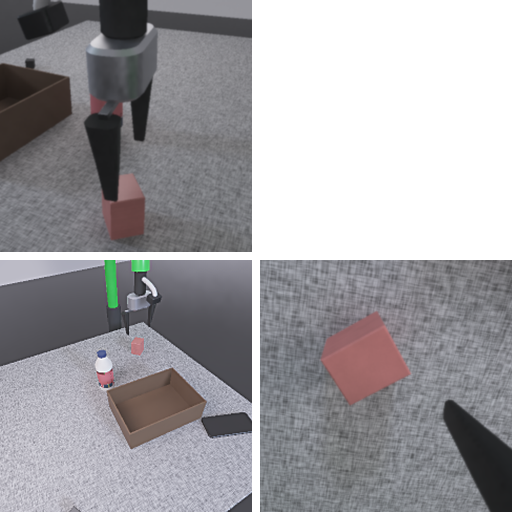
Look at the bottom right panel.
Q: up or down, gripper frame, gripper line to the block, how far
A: up: 1.5 centimeters
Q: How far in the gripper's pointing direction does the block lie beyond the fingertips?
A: approx. 3.9 centimeters
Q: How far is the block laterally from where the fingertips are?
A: right: 0.9 centimeters
